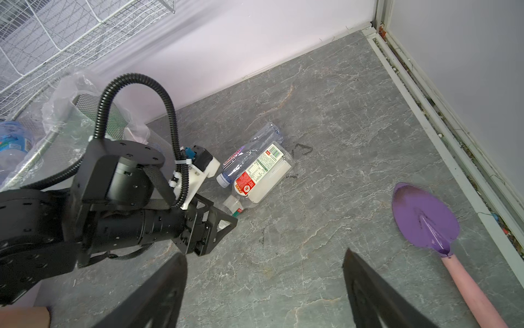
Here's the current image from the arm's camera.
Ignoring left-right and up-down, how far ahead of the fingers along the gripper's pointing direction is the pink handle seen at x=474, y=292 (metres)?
0.072 metres.
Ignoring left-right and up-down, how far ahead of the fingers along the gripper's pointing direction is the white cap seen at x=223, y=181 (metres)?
0.297 metres.
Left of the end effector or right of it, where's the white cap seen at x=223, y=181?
Left.
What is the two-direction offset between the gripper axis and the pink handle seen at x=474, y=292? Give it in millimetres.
267 millimetres to the right and 161 millimetres down.
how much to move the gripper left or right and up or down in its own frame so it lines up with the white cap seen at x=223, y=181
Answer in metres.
0.092 metres to the left and 0.150 metres down.
